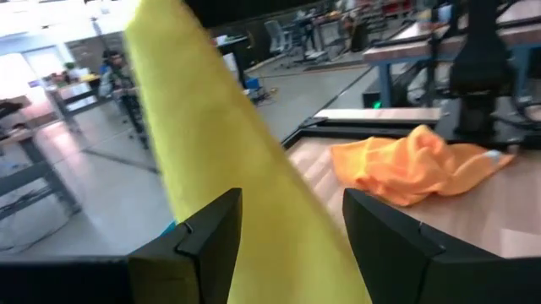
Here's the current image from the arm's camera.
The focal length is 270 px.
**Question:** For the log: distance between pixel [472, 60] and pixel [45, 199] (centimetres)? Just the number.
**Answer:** 331.8

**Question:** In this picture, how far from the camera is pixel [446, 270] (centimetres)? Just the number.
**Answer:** 5.4

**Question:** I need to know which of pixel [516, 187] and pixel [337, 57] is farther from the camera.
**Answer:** pixel [337, 57]

